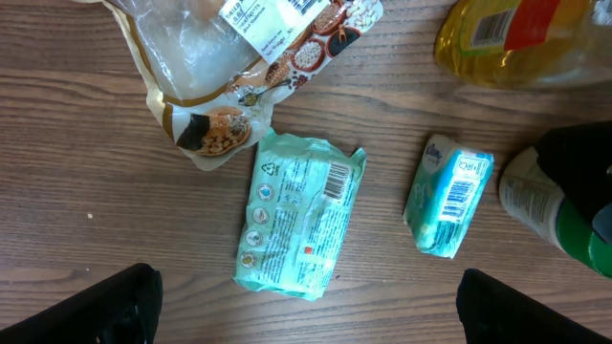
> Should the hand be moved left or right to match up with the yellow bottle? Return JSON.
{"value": "right"}
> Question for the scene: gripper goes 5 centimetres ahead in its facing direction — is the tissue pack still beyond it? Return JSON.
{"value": true}
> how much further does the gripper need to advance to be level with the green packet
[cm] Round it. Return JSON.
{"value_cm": 12}
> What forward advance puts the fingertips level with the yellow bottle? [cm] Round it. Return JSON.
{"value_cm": 8}
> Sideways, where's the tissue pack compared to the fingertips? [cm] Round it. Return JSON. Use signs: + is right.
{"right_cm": 9}
